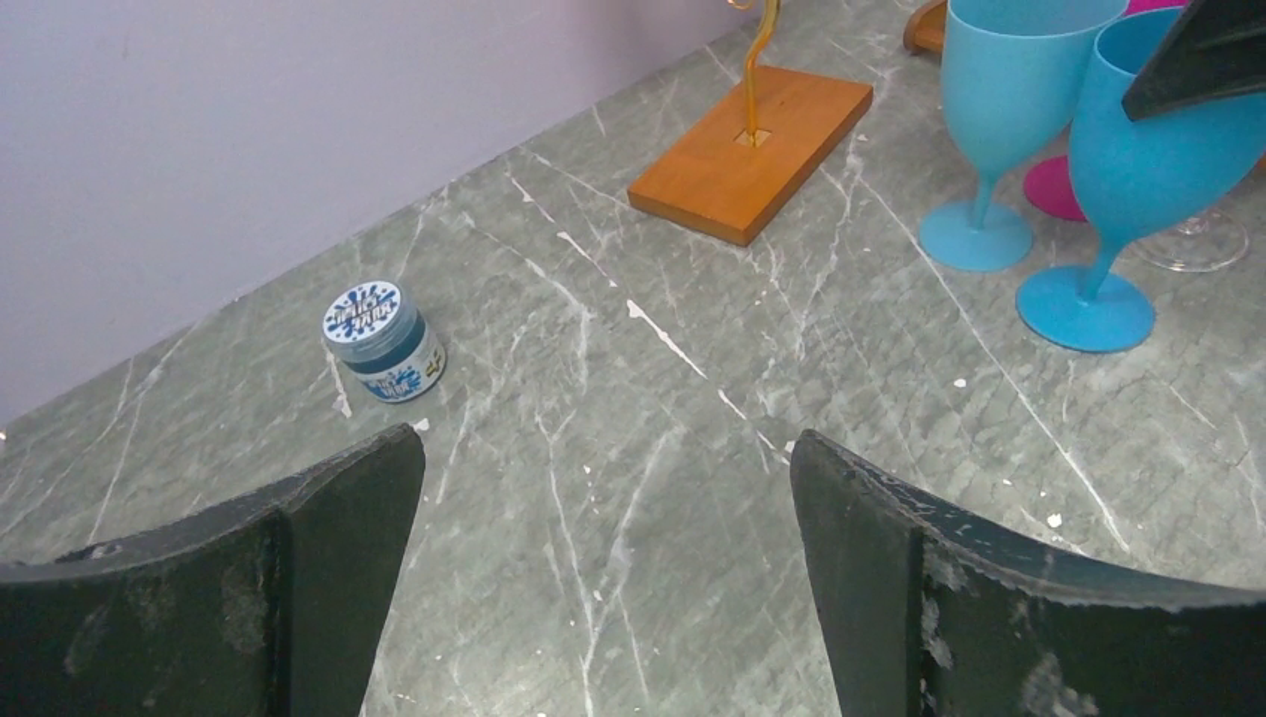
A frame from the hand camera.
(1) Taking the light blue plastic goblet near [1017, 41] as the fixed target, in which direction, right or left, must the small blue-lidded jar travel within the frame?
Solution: right
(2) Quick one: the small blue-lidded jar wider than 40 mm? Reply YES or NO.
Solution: YES
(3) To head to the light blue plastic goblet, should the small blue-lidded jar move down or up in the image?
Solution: up
